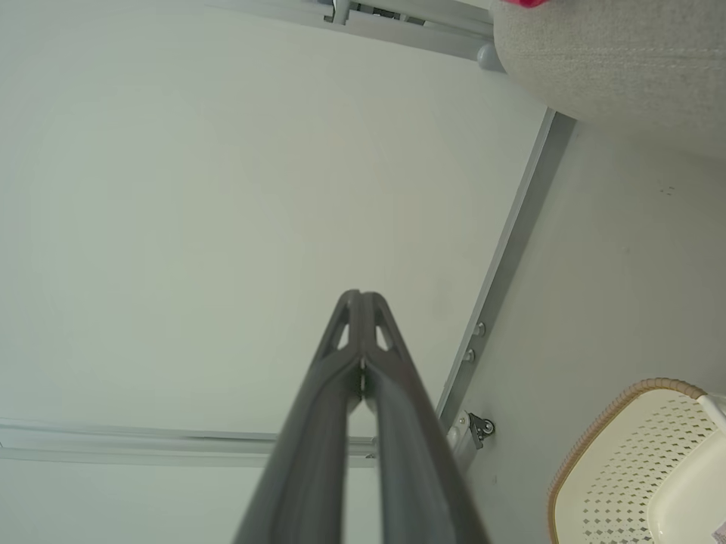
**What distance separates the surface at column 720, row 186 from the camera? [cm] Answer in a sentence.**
The surface at column 720, row 186 lies at roughly 44.1 cm from the camera.

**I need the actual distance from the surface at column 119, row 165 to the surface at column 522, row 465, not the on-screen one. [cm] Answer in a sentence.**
As the crow flies, the surface at column 119, row 165 to the surface at column 522, row 465 is 96.5 cm.

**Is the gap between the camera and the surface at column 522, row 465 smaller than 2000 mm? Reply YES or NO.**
YES.

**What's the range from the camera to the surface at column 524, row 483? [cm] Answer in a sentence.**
Seen from the camera, the surface at column 524, row 483 lies at a depth of 74.4 cm.

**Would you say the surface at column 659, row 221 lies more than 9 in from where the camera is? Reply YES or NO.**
YES.

